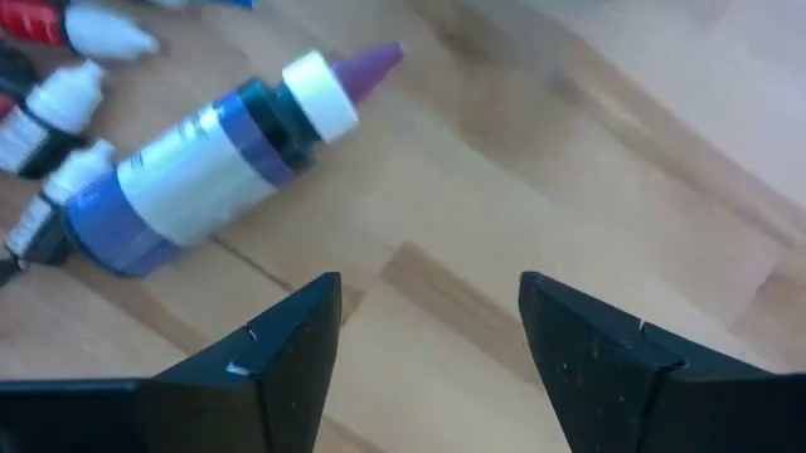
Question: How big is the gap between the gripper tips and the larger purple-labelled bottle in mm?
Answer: 80 mm

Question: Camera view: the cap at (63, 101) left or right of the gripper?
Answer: Left

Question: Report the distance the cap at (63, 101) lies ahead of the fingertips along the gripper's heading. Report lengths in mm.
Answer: 51 mm

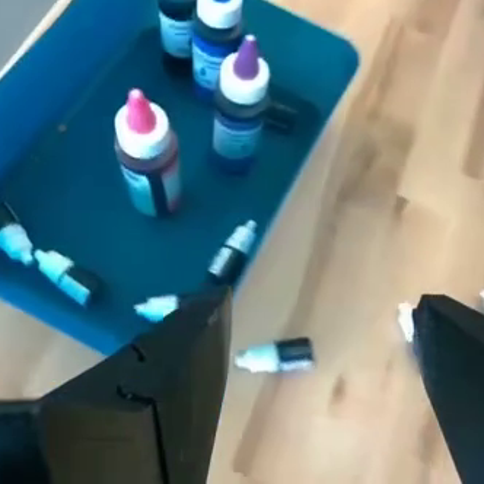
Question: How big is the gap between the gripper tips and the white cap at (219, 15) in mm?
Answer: 237 mm

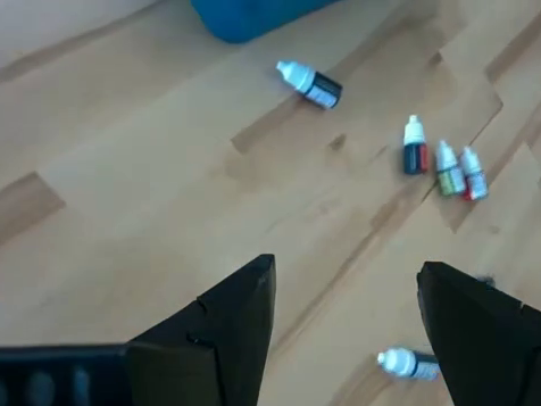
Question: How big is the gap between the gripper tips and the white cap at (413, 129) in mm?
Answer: 217 mm

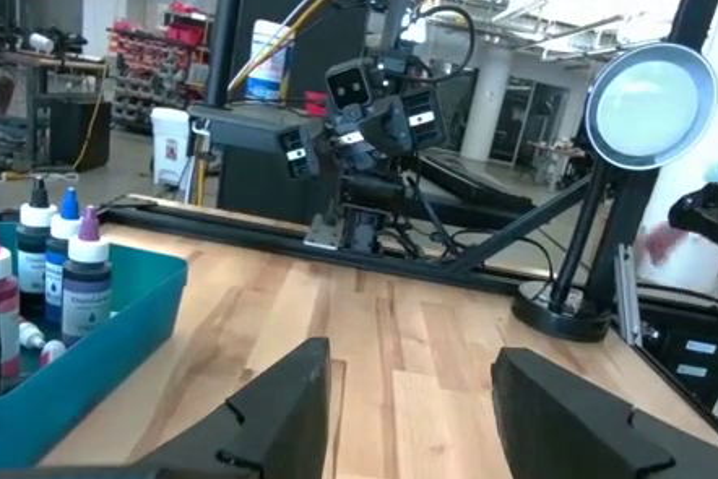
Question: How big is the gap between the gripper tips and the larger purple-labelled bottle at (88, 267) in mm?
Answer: 317 mm

